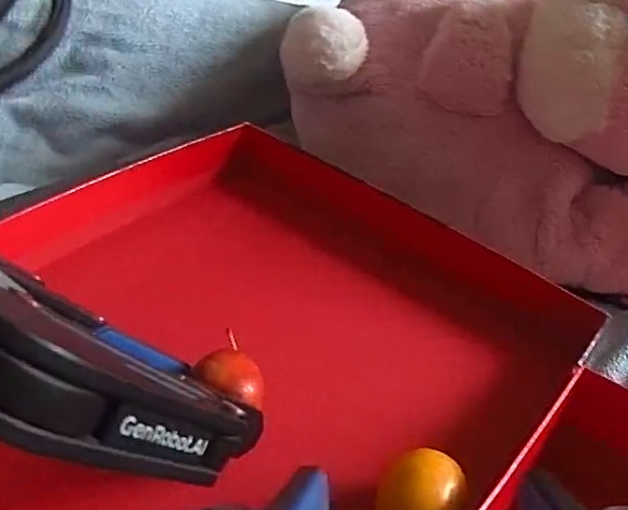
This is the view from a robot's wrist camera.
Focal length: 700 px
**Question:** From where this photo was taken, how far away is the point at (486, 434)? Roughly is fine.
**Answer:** 28 cm

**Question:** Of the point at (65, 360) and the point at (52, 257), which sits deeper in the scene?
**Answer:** The point at (52, 257)

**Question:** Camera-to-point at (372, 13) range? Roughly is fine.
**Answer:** 47 cm

